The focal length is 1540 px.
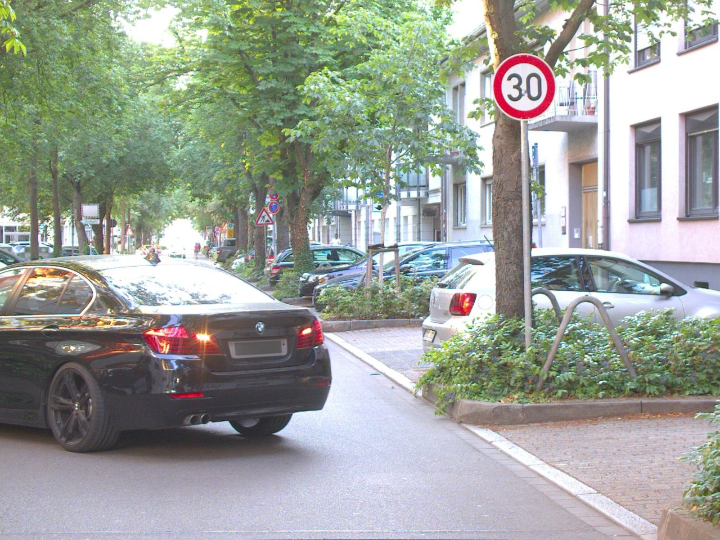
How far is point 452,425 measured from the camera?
1351cm

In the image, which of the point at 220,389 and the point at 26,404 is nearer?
the point at 220,389

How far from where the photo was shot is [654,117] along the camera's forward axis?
30461 mm

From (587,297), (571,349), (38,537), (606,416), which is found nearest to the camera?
(38,537)

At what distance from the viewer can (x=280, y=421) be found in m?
12.1

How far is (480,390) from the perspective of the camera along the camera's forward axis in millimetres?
13672

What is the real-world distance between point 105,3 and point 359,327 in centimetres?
1259

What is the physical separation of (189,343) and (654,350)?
16.7 ft

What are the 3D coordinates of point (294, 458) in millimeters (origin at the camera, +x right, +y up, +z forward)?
(-477, -1352, 11161)

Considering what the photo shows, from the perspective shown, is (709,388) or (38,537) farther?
(709,388)

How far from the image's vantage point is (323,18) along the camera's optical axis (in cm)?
3972

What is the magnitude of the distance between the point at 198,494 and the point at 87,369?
2.02 m

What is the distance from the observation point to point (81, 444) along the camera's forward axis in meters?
11.2

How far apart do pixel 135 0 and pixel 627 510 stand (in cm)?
2596

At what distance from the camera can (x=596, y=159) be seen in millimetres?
35420

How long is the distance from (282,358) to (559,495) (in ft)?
7.87

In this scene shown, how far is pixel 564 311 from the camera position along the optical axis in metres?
16.5

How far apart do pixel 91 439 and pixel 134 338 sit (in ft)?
2.96

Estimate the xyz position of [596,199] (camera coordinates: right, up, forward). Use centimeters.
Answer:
(560, 166, 3653)

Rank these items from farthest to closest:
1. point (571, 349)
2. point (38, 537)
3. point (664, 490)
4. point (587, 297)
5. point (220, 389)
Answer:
point (587, 297) → point (571, 349) → point (220, 389) → point (664, 490) → point (38, 537)

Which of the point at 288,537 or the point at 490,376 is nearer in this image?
the point at 288,537

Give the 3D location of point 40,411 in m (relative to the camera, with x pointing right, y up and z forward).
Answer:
(-2.45, -1.08, 11.85)

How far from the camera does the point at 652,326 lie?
15125mm
